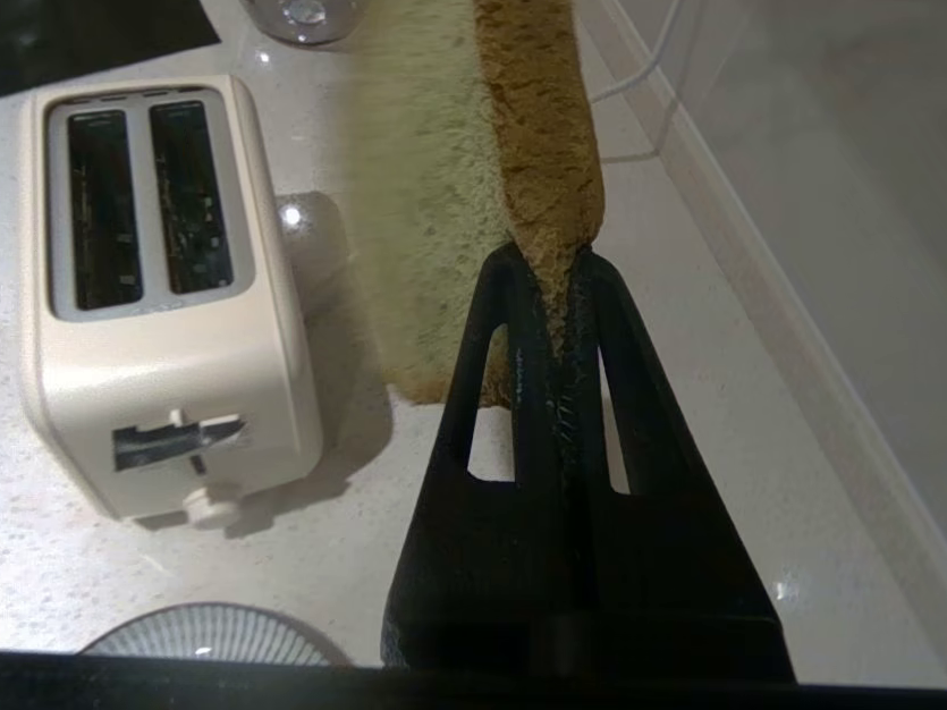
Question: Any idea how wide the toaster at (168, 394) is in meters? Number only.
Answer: 0.125

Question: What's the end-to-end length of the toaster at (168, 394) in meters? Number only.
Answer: 0.251

